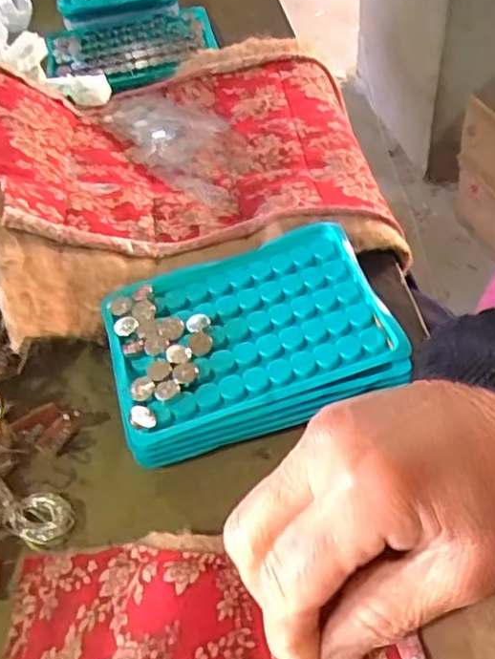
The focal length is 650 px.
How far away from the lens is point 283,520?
8.72 inches

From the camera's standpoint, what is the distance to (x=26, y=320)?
0.320 m

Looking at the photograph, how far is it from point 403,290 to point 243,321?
98mm

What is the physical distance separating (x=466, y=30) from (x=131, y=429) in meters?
1.154

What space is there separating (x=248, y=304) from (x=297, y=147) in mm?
144

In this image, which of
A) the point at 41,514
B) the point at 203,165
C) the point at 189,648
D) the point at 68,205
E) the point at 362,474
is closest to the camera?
the point at 362,474

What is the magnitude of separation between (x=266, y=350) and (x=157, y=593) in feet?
0.382

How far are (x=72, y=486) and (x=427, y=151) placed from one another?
1.324 meters

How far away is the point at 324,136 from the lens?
1.410 feet

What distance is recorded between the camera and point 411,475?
0.196 m

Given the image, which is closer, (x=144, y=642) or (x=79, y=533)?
(x=144, y=642)

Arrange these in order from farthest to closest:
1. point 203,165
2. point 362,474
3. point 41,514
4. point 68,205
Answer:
point 203,165
point 68,205
point 41,514
point 362,474

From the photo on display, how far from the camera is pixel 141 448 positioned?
286 millimetres

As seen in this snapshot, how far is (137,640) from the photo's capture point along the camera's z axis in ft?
0.793

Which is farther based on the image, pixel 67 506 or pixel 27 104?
pixel 27 104

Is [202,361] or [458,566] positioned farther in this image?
[202,361]

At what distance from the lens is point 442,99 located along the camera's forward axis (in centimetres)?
128.8

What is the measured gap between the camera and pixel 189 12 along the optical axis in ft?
1.750

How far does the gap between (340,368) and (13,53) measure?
0.365 meters

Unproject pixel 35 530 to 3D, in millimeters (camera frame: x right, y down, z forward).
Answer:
(-91, 87, 288)

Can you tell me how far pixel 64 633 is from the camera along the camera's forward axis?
0.255 m

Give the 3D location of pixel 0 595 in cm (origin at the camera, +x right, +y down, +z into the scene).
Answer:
(-10.4, 11.2, 28.1)

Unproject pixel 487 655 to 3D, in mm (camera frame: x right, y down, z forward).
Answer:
(88, 119, 232)
